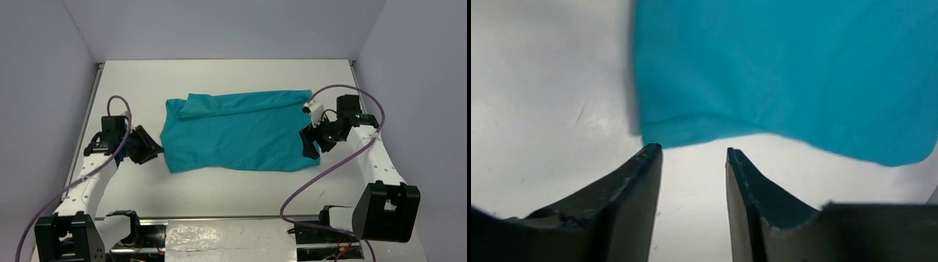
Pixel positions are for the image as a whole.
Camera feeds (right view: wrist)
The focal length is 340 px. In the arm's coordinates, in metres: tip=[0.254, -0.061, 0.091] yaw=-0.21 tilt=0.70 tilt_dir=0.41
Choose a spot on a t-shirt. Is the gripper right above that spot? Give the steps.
T-shirt: at (802, 17)
Spot straight below the gripper: (619, 87)
Gap right in the picture ≈ 0.154 m
Gap up in the picture ≈ 0.026 m
Picture right, in the arm's axes = (cos(yaw), sin(yaw)) = (cos(-0.21), sin(-0.21)) = (0.978, -0.208)
Picture up, in the arm's axes = (-sin(yaw), cos(yaw)) = (0.208, 0.978)
Move = gap right · picture right + gap up · picture up = 0.154 · (0.978, -0.208) + 0.026 · (0.208, 0.978) = (0.156, -0.007) m
Target = tip + move = (0.254, -0.061) + (0.156, -0.007) = (0.410, -0.068) m
Length of the move = √(0.156² + (-0.007)²) = 0.156 m
Lined up (within 0.02 m)? 0.156 ≥ 0.02, so no
